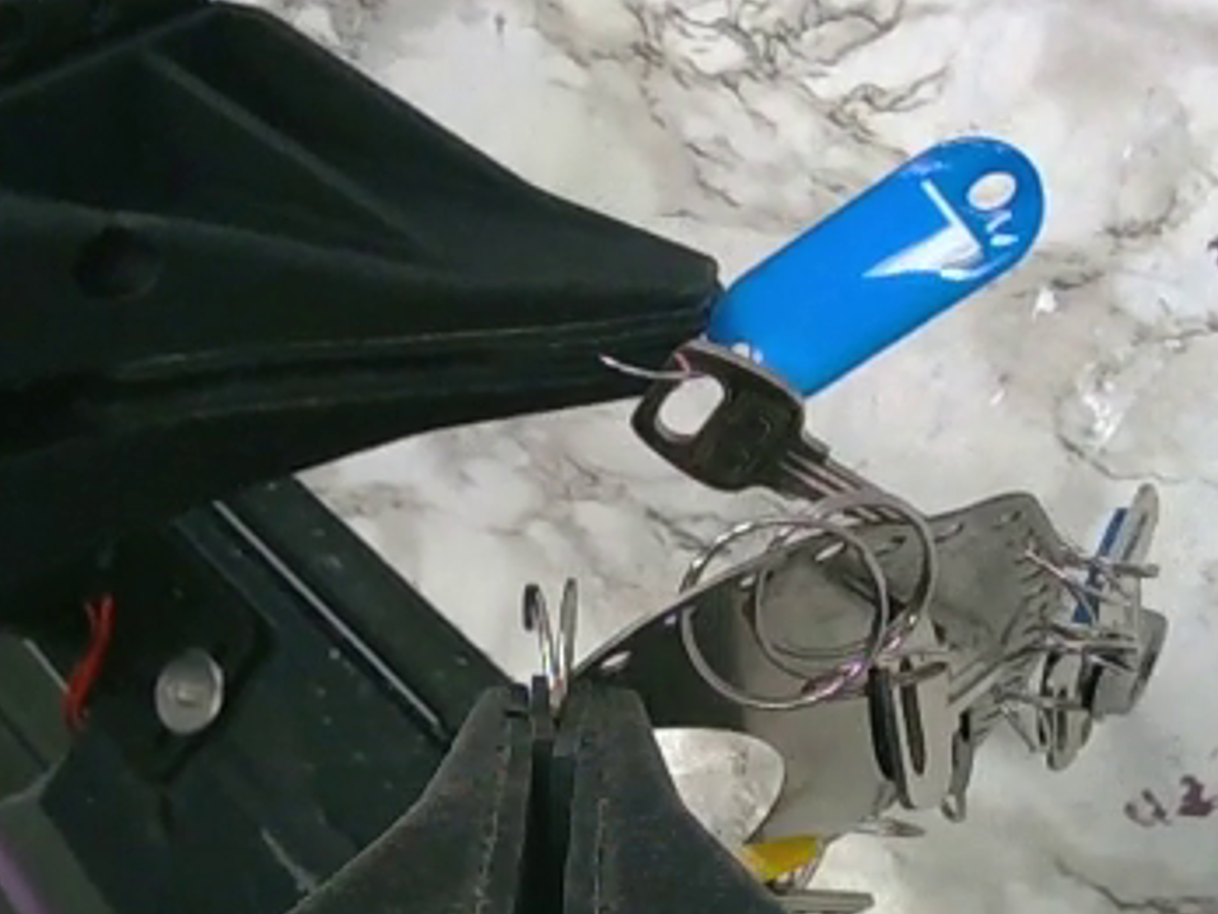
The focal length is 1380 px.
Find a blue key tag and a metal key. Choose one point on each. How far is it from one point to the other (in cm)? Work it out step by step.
Blue key tag: at (957, 211), depth ≈ 17.7 cm
Metal key: at (754, 446), depth ≈ 18.4 cm
Offset in the image plane ≈ 3.9 cm
Depth offset = 18.4 − 17.7 = 0.7 cm
Distance = √(offset in the image plane² + depth offset²) = √(3.9² + 0.7²) = 4.0 cm
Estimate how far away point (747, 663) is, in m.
0.177
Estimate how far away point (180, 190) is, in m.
0.176
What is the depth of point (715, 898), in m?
0.086
